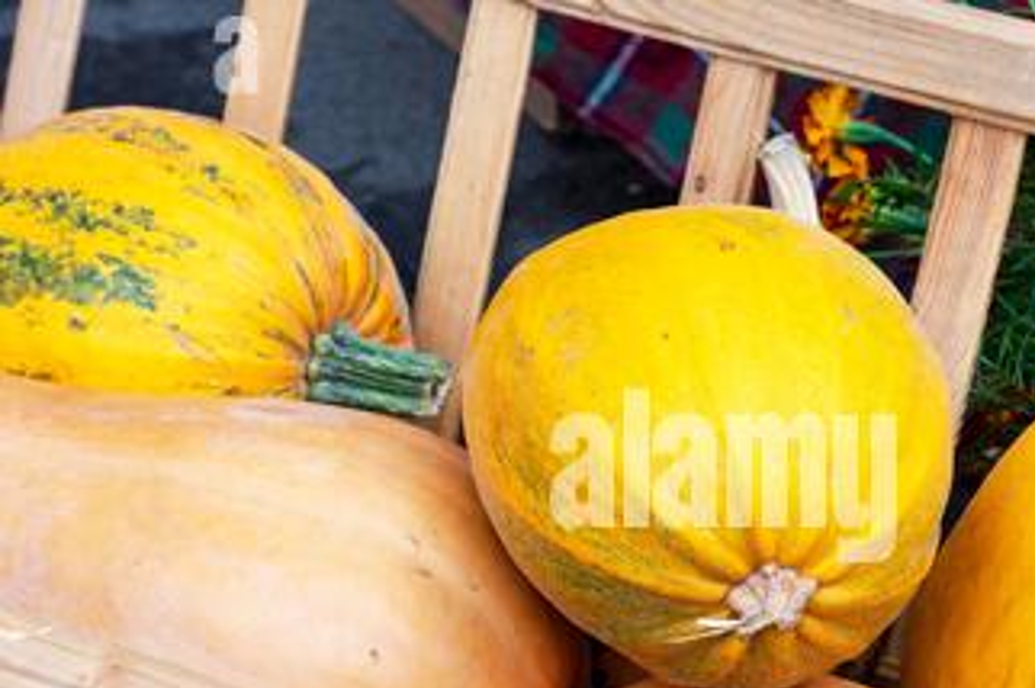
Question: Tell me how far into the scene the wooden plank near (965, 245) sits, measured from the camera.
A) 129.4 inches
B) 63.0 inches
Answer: B) 63.0 inches

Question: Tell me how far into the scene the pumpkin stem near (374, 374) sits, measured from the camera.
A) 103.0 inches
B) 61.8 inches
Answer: B) 61.8 inches

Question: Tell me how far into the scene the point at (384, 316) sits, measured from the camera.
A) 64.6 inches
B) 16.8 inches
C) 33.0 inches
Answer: A) 64.6 inches

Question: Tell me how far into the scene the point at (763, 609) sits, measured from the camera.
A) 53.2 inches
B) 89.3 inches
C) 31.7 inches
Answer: A) 53.2 inches

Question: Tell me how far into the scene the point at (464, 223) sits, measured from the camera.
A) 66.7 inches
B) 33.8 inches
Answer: A) 66.7 inches

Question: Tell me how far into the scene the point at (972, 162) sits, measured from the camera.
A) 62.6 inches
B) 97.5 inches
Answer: A) 62.6 inches

